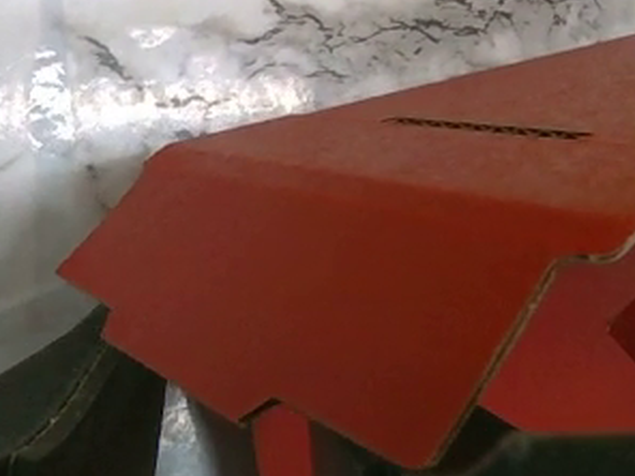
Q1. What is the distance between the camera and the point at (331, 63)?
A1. 17.6 cm

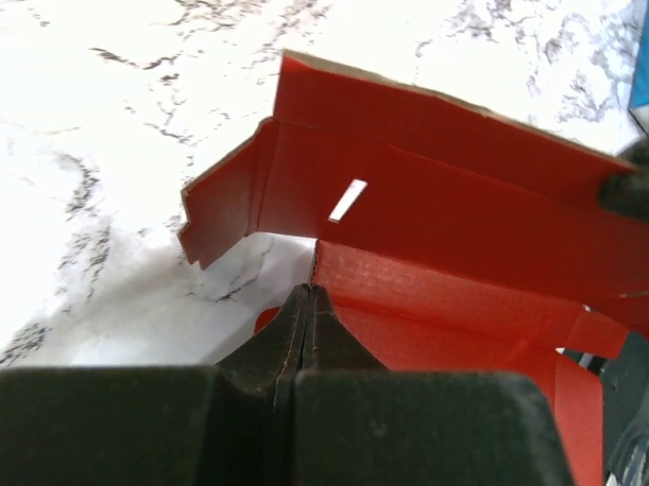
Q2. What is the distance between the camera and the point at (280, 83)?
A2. 7.7 cm

